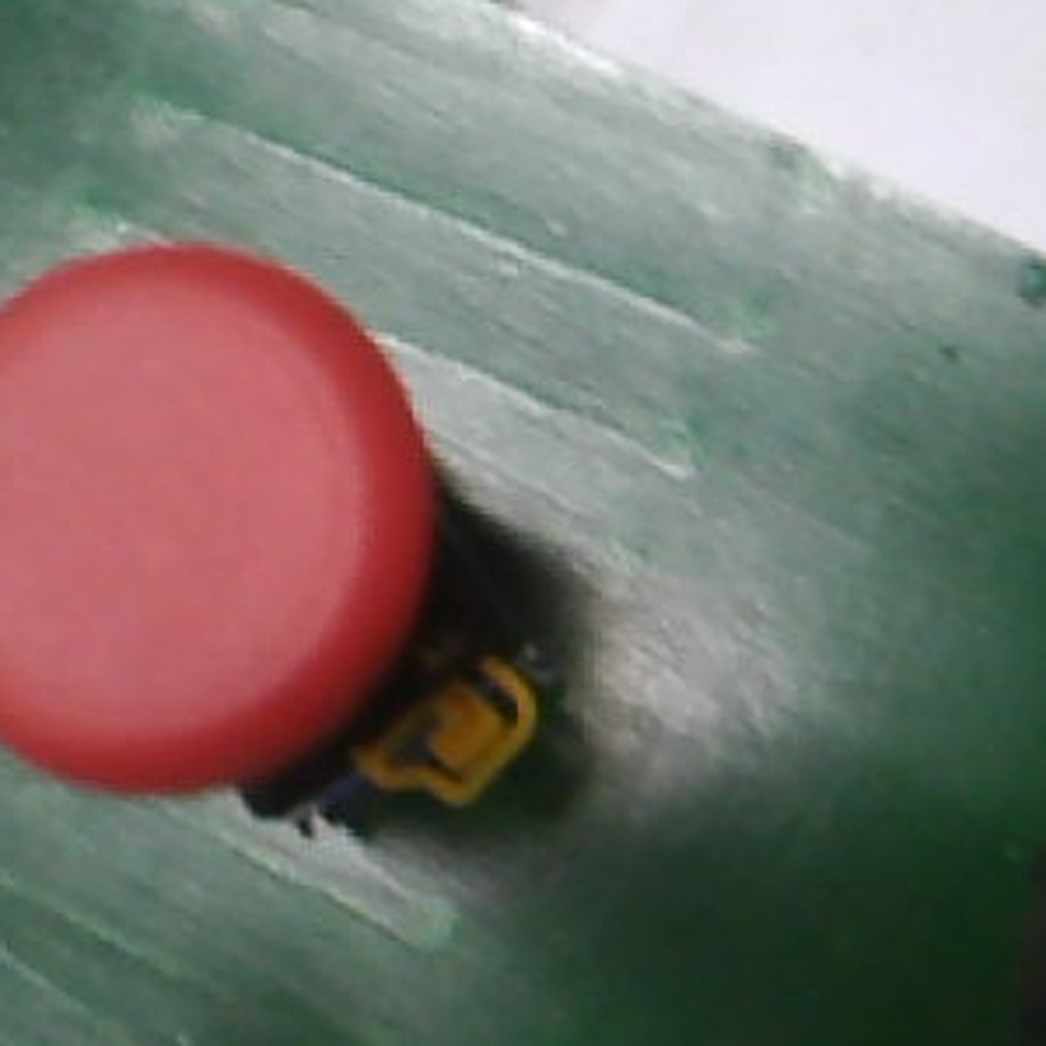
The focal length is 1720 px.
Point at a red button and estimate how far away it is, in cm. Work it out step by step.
Position in the image: (162, 505)
Endpoints: (164, 250), (164, 788)
Size in the image = 788 - 250 = 538 px
Physical size ≈ 3.8 cm
Distance from the camera = focal length * physical size / size in the image = 1720 * 3.8 / 538 = 12.1 cm
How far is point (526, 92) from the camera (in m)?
0.20
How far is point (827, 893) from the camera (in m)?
0.18
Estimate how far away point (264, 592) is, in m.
0.12
